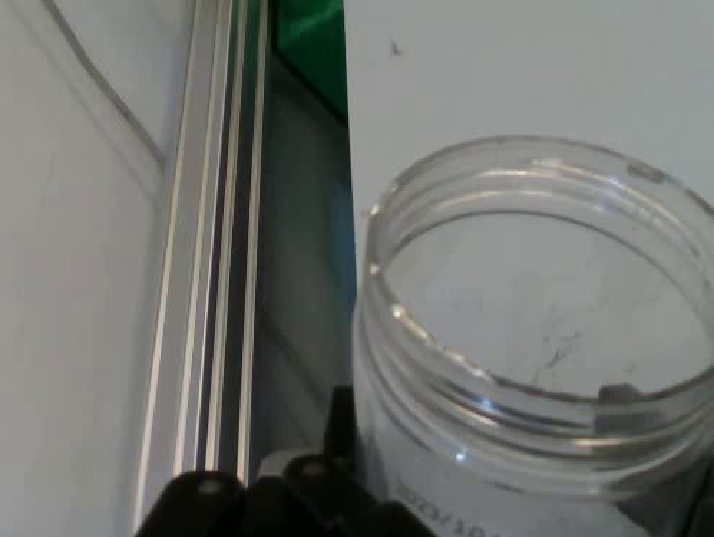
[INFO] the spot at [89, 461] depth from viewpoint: 21.8 inches.
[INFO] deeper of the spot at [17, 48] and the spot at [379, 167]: The spot at [17, 48].
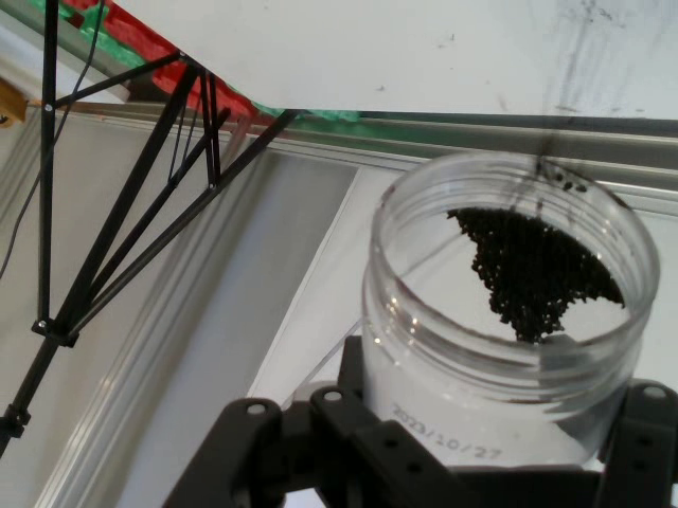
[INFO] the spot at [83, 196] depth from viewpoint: 74.1 inches.
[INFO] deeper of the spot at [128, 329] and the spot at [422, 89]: The spot at [128, 329].
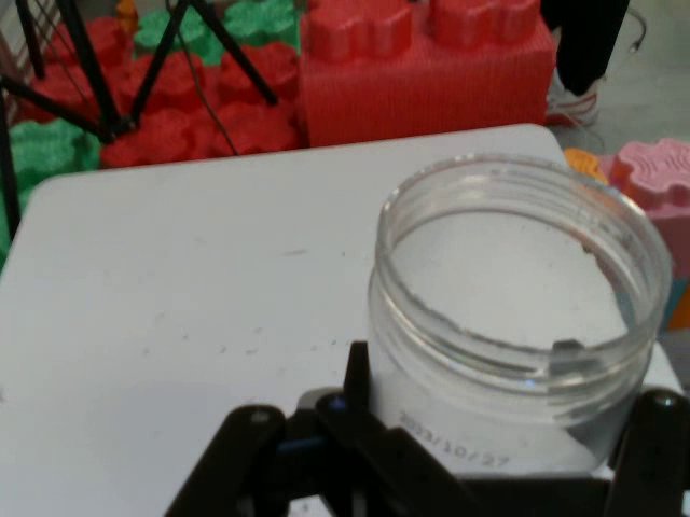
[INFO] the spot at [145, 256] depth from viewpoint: 26.3 inches.
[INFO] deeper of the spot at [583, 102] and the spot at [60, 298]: The spot at [583, 102].
